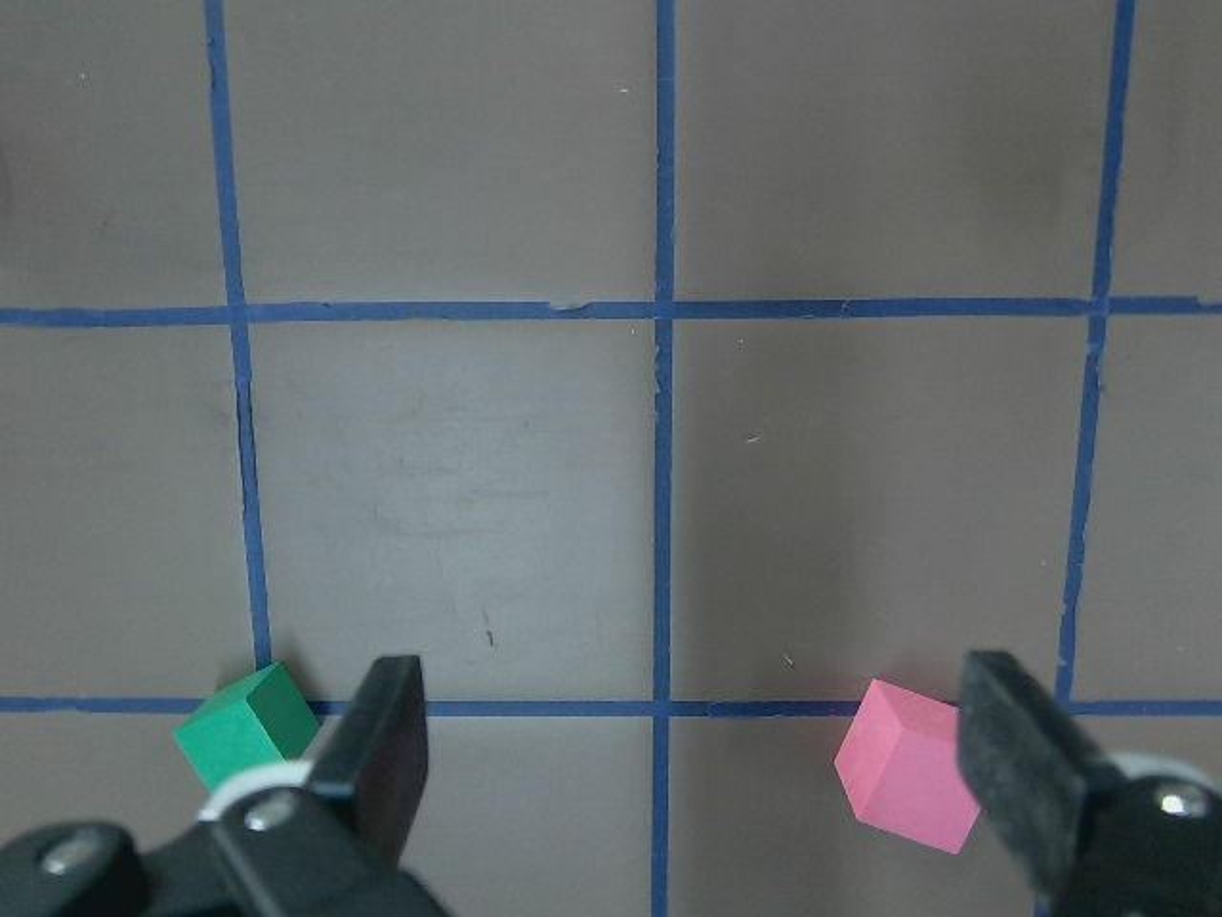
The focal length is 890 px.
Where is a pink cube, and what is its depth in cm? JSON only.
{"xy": [898, 765], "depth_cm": 46.9}
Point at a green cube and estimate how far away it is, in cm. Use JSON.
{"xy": [256, 721], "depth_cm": 48.1}
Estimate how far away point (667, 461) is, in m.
0.510
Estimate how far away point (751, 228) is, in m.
0.486
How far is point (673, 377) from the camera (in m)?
0.501
